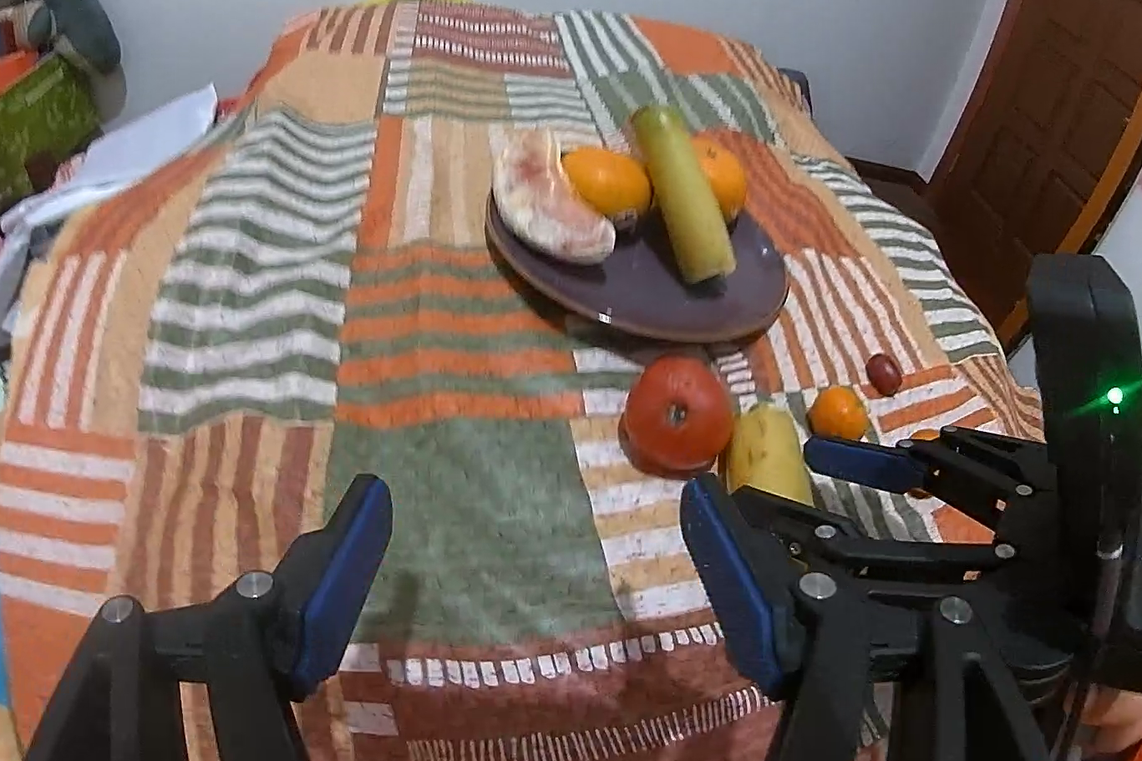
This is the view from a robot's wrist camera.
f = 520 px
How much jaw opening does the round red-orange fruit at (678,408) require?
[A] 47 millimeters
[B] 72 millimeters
A
